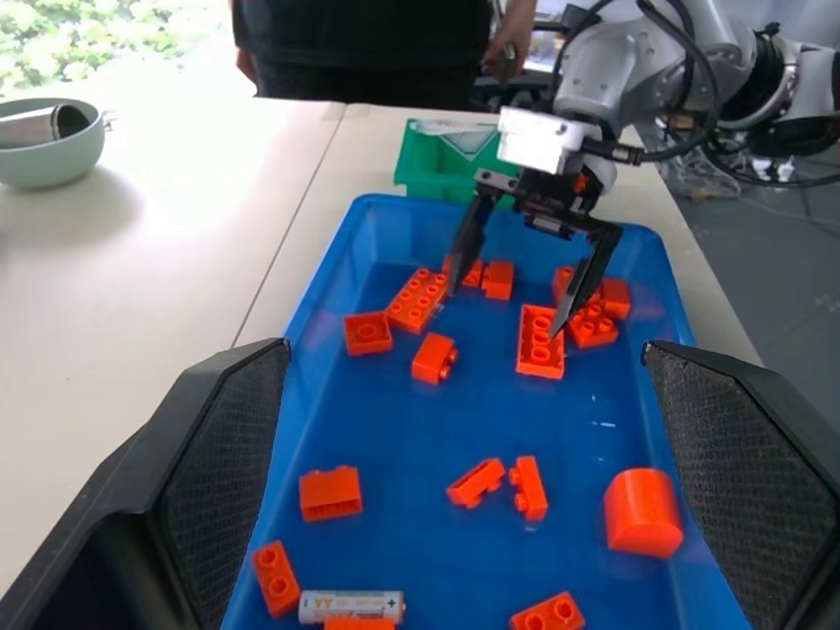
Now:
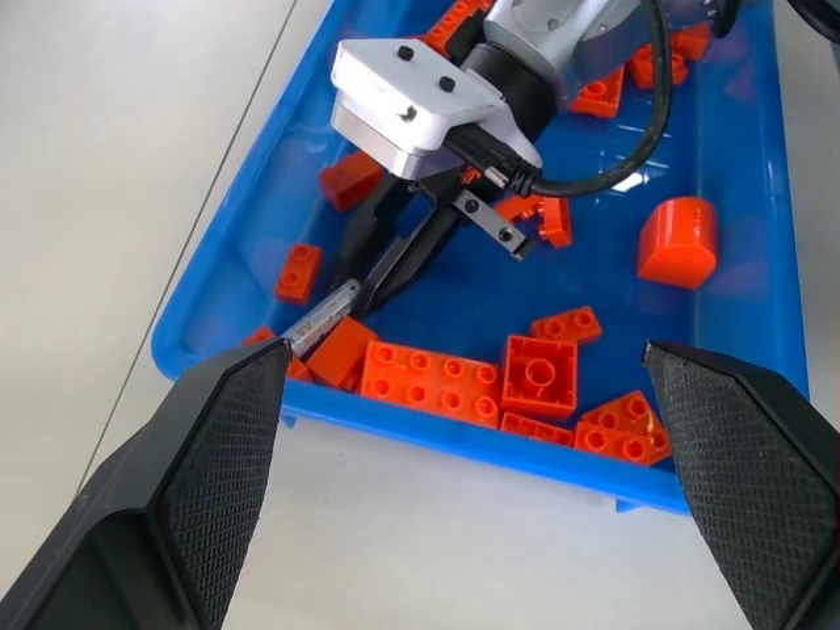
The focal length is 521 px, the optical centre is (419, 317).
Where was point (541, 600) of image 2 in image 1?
out of view
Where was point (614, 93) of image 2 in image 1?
[559, 358]
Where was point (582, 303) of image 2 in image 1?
[561, 589]
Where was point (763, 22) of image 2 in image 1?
[673, 301]
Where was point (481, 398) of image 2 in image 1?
out of view
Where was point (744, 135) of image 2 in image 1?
hidden
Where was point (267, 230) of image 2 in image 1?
hidden
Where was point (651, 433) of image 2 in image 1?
out of view
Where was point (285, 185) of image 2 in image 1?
hidden
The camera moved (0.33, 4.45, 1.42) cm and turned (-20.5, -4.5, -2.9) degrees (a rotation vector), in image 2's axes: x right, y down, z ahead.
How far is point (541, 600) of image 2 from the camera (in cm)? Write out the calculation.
Same point in image 1: out of view, so can't triangulate
Depth by eye ~ 19.8 cm
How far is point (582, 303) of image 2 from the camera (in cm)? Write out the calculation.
Same point in image 1: (561, 589)
Lens distortion: small
Without the rotation = (561, 589) rotated by (20.5, 4.5, 2.9) degrees = (580, 392)
Disparity in y = 392 - 303 = 89 px
Pixels from centre = 392 - 317 = 75 px
Depth = (focal length * move down - pixels from centre * move ahead) / disparity = (521 * 4.45 - 75 * 1.42) / 89 = (2318.45 - 106.5) / 89 = 2211.95 / 89 = 24.9 cm
